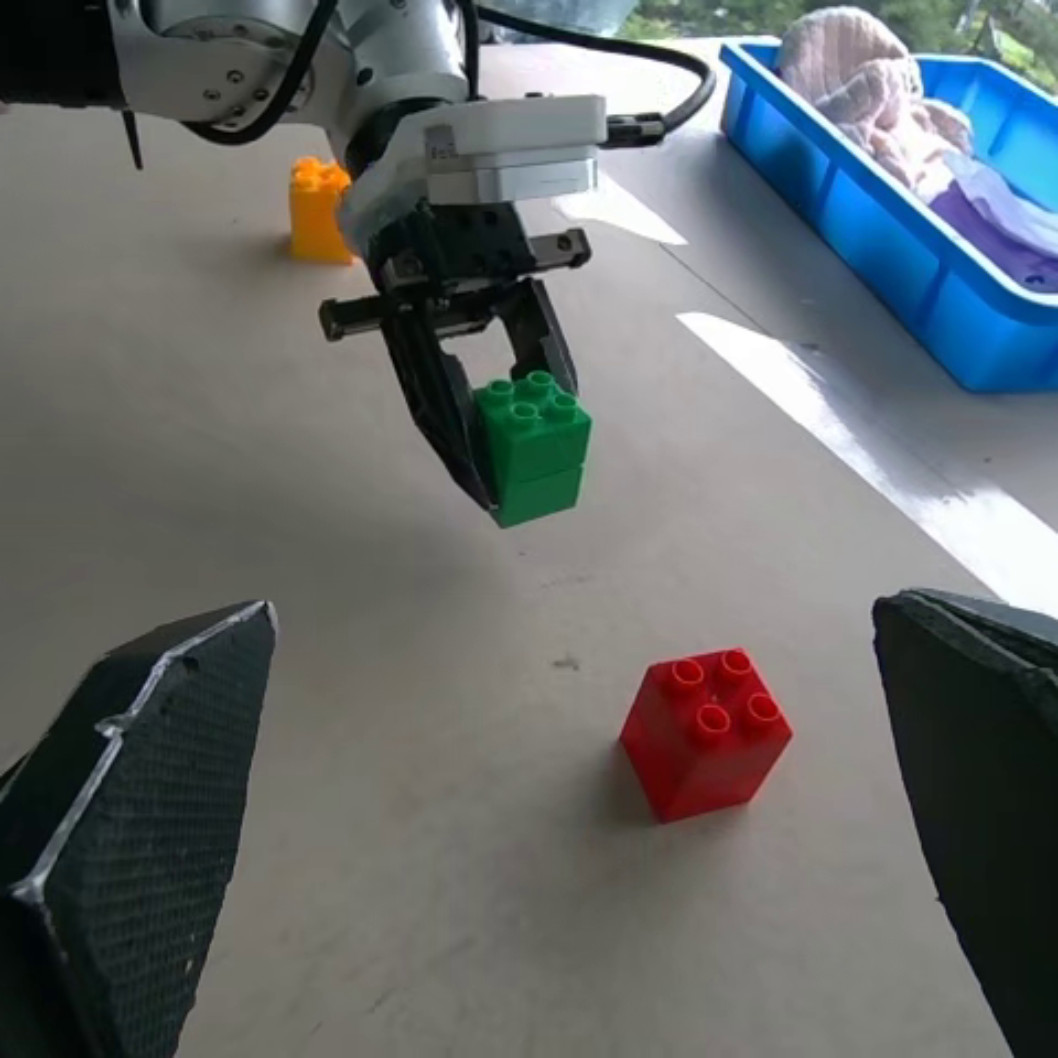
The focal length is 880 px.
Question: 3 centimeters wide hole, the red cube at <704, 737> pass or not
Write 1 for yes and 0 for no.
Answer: 0

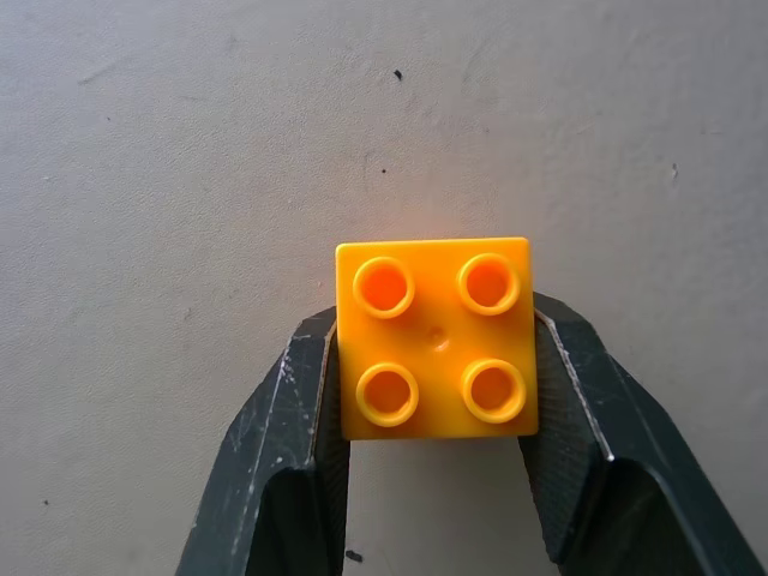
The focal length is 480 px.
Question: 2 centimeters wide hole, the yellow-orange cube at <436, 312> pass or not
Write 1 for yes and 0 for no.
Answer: 0

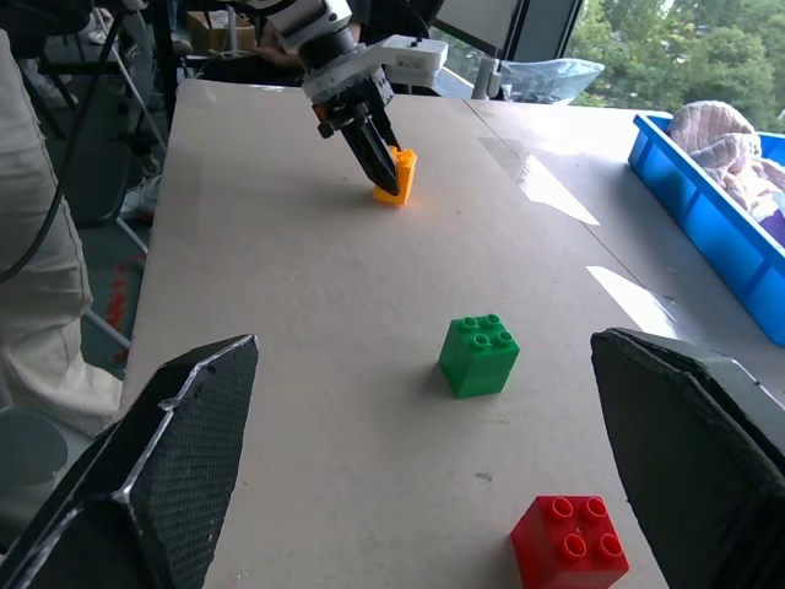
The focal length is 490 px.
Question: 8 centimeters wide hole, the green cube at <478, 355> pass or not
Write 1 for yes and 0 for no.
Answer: 1

